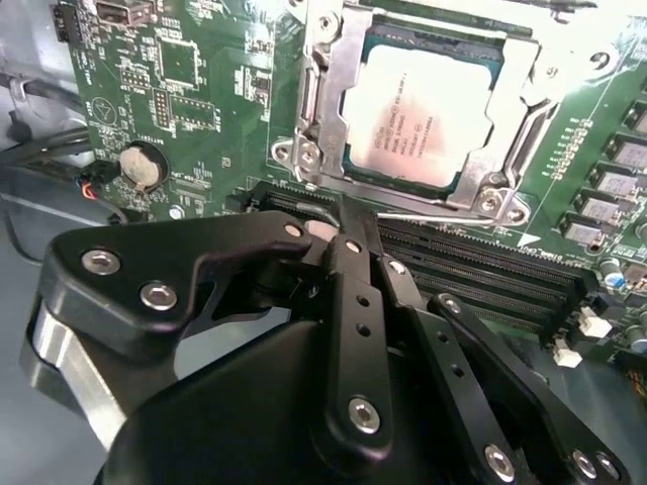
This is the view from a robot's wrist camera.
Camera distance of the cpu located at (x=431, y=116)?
133 mm

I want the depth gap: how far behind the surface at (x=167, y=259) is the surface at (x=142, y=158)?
99 mm

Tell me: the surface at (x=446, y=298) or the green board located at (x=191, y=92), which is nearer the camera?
The surface at (x=446, y=298)

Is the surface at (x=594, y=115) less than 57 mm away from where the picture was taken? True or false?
False

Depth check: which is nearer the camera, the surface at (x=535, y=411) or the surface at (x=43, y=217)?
The surface at (x=535, y=411)

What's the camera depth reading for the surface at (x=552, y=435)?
85 mm

